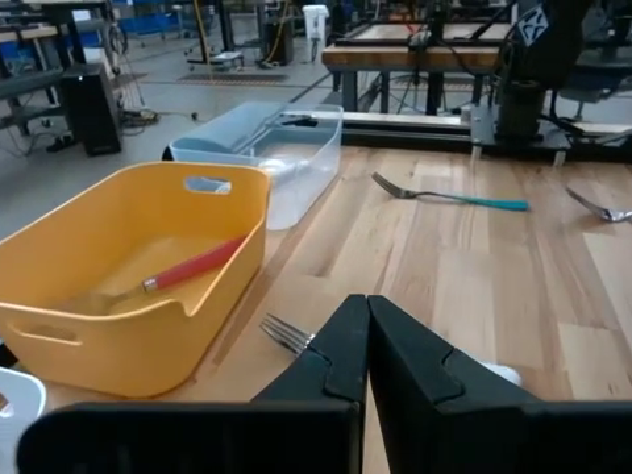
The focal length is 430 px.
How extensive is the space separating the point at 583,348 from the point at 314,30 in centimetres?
535.1

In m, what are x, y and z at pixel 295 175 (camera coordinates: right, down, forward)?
(-0.020, -0.061, 0.426)

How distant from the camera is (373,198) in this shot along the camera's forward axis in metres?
0.50

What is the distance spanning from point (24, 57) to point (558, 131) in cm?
414.4

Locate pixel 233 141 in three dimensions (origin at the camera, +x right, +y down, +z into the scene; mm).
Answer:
(-107, -125, 565)

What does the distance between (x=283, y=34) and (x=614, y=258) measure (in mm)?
5340

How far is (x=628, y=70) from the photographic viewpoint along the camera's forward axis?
2.25 meters

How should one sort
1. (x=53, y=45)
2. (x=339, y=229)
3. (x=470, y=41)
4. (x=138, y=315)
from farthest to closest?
(x=53, y=45) → (x=470, y=41) → (x=339, y=229) → (x=138, y=315)

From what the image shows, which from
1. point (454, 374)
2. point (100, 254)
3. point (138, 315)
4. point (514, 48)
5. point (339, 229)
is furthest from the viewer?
point (514, 48)

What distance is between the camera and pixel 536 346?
0.940 feet

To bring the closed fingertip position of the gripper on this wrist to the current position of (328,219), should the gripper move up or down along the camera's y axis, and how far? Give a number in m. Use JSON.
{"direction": "up", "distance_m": 0.039}

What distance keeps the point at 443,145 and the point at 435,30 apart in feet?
3.64

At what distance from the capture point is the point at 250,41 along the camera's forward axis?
5.25 m

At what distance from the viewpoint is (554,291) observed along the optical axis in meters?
0.34

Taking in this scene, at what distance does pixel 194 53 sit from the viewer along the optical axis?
5423 mm

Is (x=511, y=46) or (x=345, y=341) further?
(x=511, y=46)

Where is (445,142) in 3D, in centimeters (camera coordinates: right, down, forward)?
(18.8, -13.6, 61.1)

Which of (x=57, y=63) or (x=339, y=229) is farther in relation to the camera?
(x=57, y=63)

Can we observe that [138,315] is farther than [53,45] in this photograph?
No

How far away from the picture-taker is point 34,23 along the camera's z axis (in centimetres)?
334.2

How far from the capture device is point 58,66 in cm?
352.4

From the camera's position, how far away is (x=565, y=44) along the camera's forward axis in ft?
1.59

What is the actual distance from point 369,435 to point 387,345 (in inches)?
7.22

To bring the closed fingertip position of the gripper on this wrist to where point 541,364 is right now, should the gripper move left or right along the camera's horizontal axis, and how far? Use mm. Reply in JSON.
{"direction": "right", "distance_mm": 134}

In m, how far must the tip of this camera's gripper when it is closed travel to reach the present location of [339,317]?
0.02

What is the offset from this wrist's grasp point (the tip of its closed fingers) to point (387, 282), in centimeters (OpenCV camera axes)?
(4.7, 1.8, 24.9)

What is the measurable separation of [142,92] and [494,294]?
4.96 meters
